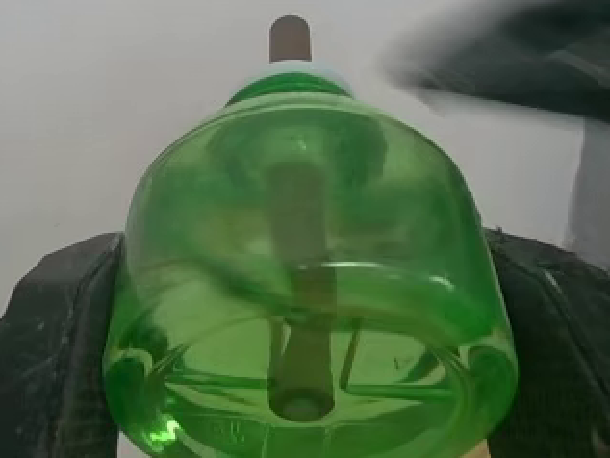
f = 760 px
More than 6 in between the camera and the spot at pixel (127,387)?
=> No
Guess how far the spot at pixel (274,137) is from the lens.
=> 3.4 in
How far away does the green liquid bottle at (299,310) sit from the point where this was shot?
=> 2.8 in
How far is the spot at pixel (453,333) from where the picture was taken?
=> 2.9 in
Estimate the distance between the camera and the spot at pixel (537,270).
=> 3.2 in
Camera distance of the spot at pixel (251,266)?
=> 2.8 in
